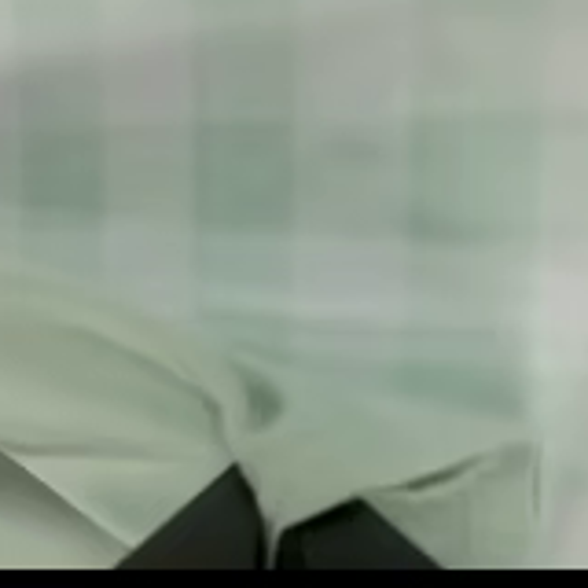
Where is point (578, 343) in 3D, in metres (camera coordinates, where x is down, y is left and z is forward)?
(0.015, -0.086, 0.257)

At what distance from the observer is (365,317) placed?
284mm

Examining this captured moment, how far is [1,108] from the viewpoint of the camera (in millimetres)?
336

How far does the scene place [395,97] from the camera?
0.268 m

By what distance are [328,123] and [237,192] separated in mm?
42

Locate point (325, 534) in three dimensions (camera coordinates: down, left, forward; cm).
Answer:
(4.1, -0.5, 14.2)

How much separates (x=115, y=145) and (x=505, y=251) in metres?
0.149

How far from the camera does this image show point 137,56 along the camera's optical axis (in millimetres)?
305

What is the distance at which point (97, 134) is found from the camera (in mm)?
318

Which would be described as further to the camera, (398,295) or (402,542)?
(398,295)

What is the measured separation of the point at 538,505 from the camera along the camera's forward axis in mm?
267

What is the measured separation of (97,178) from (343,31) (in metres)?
0.111

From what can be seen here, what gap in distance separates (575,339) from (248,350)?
0.112m

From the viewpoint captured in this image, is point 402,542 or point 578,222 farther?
point 578,222

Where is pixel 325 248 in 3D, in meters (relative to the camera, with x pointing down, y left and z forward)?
(-0.016, -0.011, 0.287)

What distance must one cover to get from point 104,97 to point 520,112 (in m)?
0.152

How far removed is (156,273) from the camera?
0.317 meters

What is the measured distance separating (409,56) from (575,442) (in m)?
0.130

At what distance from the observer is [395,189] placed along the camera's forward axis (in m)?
0.273

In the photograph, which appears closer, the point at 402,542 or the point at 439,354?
the point at 402,542

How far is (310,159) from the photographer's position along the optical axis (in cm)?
28.4
